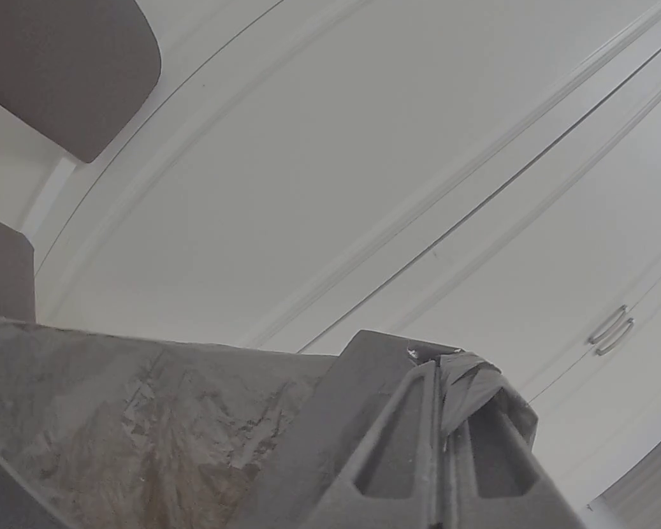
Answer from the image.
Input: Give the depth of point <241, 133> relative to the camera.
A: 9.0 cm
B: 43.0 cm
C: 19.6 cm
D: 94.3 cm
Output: B
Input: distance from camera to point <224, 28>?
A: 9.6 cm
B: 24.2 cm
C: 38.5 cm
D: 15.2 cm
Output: C
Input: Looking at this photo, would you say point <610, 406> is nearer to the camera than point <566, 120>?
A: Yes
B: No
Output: B
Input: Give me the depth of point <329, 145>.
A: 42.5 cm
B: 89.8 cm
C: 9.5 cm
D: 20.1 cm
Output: A
